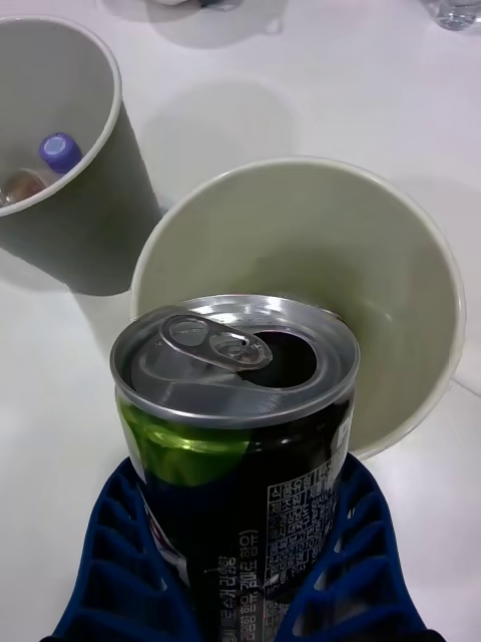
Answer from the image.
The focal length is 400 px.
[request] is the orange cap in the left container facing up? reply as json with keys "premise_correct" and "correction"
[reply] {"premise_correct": false, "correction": "the cap in the left container is purple-blue, not orange"}
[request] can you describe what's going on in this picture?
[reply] a blue gripper is holding an opened black and green drink can over a white surface. just beyond it is a pale round bin, with a darker grey one to the left that has something with a purple-blue cap inside.
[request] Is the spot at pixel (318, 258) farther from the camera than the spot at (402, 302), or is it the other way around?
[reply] The spot at pixel (318, 258).
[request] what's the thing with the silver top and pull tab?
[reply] an opened drink can
